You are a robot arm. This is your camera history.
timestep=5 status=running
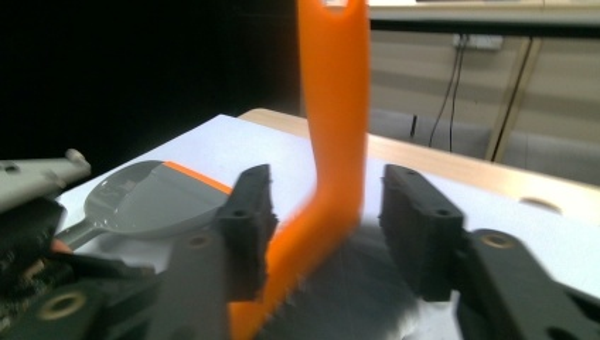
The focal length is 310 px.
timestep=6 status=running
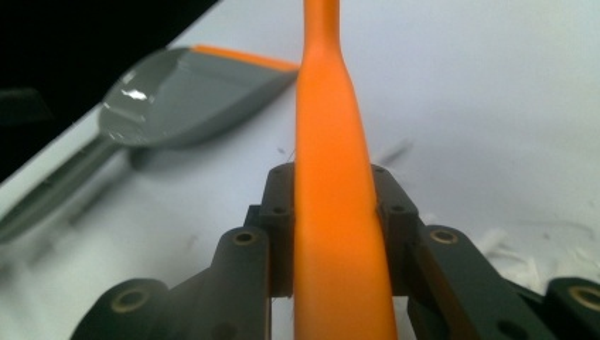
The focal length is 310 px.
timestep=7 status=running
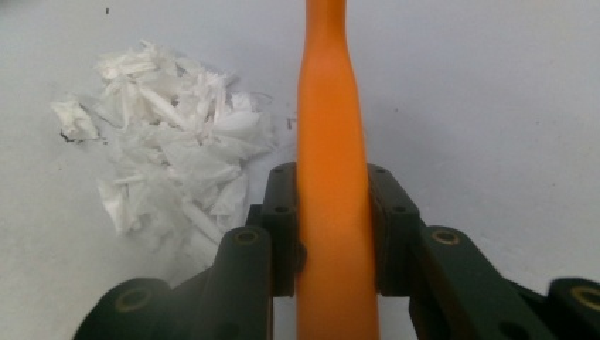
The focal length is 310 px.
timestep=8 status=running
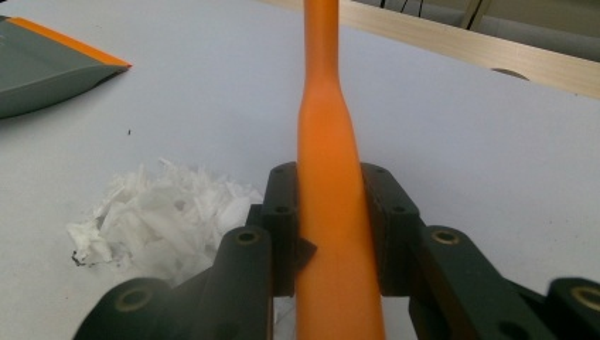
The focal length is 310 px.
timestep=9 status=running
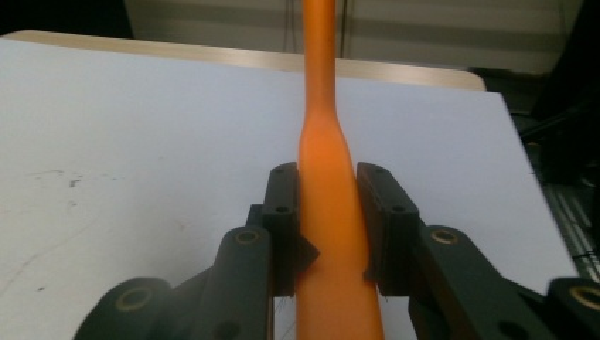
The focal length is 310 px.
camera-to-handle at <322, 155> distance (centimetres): 13
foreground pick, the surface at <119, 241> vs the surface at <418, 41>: surface at <119, 241>
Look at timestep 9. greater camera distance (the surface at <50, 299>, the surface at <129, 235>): surface at <129, 235>
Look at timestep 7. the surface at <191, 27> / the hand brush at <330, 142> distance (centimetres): 16
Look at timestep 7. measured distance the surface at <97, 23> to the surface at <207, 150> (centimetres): 13
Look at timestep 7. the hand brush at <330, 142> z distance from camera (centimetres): 10
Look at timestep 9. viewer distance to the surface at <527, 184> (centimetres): 22
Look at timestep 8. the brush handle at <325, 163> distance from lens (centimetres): 10
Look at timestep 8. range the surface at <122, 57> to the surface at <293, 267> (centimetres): 30
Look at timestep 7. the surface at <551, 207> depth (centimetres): 16
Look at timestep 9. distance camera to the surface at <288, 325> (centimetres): 15
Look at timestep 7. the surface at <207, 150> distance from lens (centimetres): 17
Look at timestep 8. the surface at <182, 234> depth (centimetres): 16
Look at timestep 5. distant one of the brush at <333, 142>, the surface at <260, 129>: surface at <260, 129>
